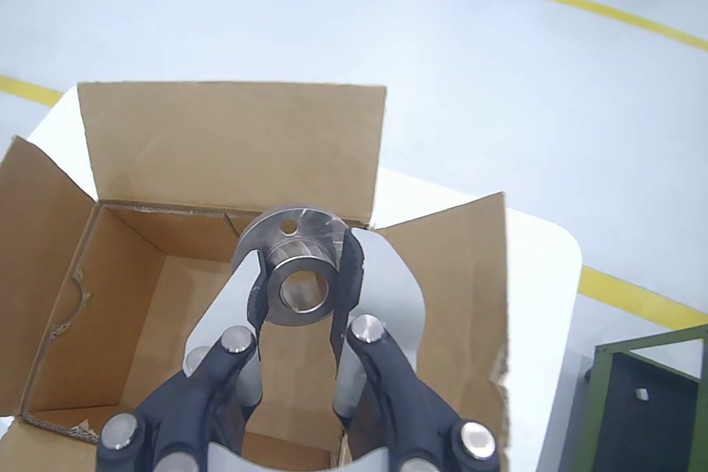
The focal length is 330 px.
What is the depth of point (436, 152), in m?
1.304
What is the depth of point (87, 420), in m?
0.331
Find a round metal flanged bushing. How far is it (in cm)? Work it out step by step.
Location: (300, 241)
Opposite edges: (276, 324), (295, 207)
Apparent size = √((295 − 276)² + (324 − 207)²) = 119 px
Real size ≈ 4.9 cm
Distance from the camera = focal length × real size / apparent size = 330 × 4.9 / 119 = 13.6 cm
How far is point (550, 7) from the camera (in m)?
1.583
